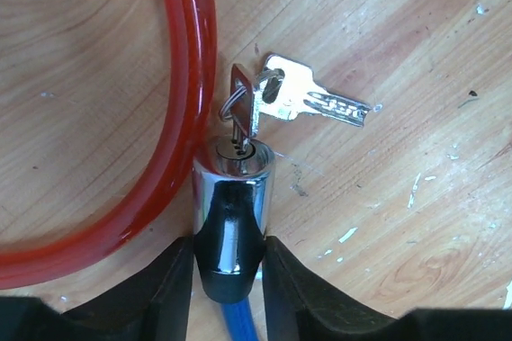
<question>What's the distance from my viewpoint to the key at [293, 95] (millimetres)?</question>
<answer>123 millimetres</answer>
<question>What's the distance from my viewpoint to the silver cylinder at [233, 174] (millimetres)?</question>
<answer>116 millimetres</answer>
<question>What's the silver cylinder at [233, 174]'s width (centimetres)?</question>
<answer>2.4 centimetres</answer>
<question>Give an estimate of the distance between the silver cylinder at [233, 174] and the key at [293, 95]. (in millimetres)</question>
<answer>33 millimetres</answer>
